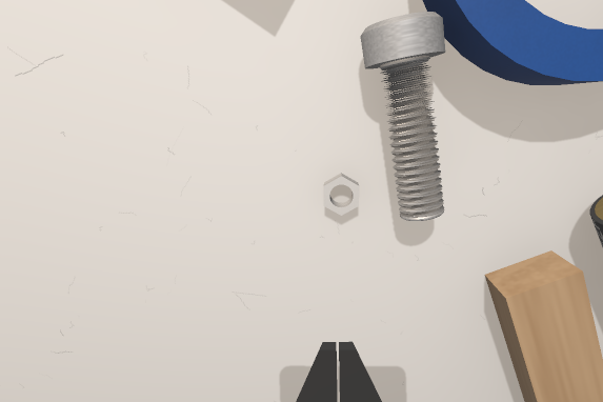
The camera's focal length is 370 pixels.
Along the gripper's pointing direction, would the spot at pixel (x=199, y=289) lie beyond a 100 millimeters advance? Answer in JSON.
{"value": false}
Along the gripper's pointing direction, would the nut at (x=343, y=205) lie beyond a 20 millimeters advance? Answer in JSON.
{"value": true}
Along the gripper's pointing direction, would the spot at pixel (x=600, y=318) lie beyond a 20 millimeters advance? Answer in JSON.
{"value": true}
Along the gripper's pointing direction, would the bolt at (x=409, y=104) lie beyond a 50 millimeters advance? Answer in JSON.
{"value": false}
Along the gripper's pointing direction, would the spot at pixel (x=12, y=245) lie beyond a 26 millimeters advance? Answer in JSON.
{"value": true}
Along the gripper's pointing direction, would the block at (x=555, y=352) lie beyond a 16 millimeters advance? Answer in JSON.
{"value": true}
